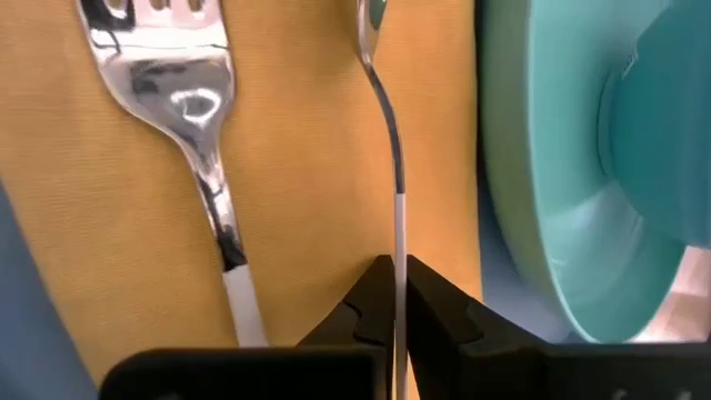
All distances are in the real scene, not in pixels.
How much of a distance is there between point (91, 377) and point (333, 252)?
0.059 m

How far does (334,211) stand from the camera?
9.7cm

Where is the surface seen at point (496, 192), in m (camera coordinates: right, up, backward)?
(0.047, 0.004, -0.123)

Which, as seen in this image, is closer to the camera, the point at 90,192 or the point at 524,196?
the point at 90,192

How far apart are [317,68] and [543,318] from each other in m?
0.174

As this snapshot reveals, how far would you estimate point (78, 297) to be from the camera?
0.067m

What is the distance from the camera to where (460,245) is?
0.413 ft

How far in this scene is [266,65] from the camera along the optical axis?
3.22 inches

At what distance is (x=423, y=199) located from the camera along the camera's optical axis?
0.371 ft

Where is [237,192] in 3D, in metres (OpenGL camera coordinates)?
(-0.028, 0.003, -0.083)

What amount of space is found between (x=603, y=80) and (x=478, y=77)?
0.115 meters

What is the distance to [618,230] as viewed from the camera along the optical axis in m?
0.221

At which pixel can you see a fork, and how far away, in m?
(194,111), 0.068 m

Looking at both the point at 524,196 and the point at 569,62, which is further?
the point at 569,62

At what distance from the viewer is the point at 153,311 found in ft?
0.237

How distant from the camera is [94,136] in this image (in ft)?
0.203

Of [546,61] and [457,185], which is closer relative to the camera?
[457,185]

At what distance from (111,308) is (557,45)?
18.8cm
